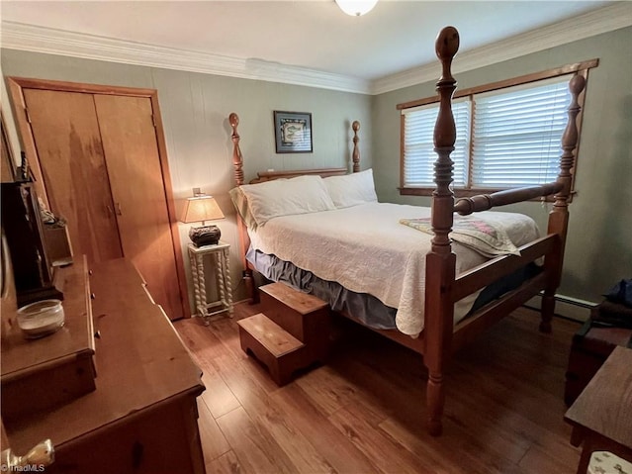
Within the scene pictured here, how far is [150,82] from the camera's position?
2496 millimetres

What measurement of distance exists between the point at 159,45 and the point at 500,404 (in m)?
3.37

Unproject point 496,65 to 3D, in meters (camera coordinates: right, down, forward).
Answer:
(1.61, -1.52, 2.76)

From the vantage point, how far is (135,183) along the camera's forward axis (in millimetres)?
2547

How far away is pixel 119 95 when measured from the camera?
2387 millimetres

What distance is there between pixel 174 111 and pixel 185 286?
1536 mm

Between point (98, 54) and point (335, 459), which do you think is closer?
point (335, 459)

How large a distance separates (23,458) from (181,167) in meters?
2.54

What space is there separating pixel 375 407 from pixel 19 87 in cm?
301

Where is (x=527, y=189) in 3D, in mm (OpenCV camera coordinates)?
(1259, -282, 1847)

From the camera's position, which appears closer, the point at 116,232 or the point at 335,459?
the point at 335,459

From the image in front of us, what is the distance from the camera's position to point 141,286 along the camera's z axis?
5.21ft

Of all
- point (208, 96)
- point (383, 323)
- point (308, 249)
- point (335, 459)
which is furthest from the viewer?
point (208, 96)

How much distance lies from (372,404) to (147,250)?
7.04 feet

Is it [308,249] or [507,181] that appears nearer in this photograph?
[308,249]

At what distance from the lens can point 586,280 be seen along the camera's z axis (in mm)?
2511

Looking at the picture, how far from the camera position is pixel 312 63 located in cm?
305

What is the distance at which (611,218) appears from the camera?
7.67ft

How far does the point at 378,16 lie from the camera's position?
83.6 inches

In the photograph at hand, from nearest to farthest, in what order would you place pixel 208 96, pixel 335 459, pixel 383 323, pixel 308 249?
pixel 335 459, pixel 383 323, pixel 308 249, pixel 208 96

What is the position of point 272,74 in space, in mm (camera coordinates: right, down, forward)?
(-430, -1599, 3063)

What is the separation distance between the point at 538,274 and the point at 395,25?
2071 mm

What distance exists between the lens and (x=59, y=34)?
2074 millimetres
